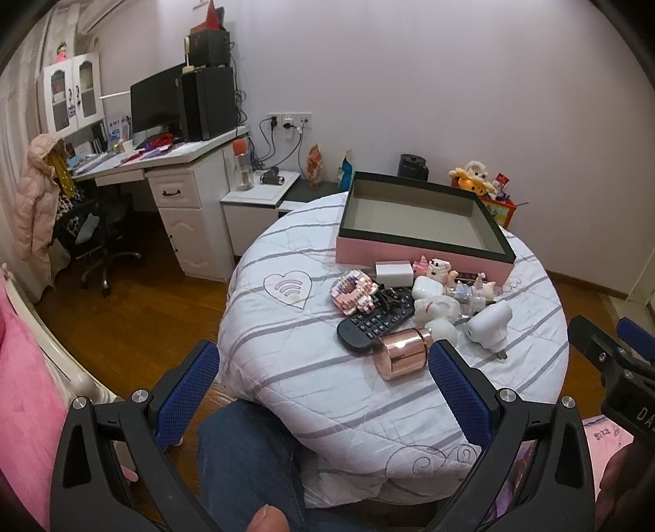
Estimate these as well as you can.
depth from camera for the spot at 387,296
11.7 inches
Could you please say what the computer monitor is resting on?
The monitor is on the white desk at the back of the room.
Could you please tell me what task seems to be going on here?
It looks like small items on a round table are being sorted or packed into an open box.
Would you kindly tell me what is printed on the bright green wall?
The wall is actually plain and pale, not green.
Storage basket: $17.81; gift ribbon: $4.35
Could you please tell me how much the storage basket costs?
The storage basket costs $17.81.
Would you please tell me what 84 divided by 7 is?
84 divided by 7 is 12.
